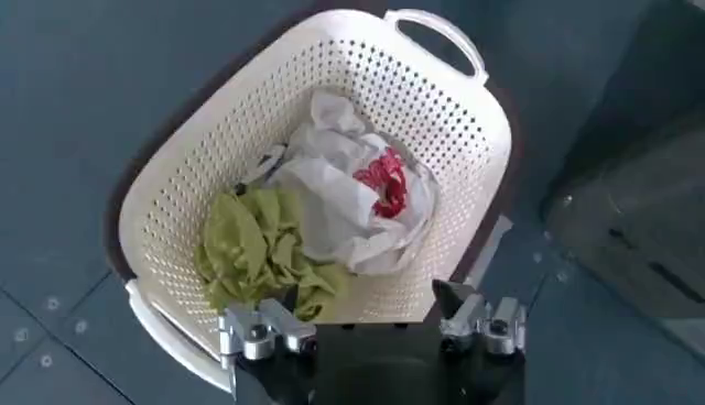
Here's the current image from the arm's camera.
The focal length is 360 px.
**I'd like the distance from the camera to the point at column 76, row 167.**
21.5 inches

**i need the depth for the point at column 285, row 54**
16.6 inches

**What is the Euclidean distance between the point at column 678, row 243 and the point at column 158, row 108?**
31.6 inches

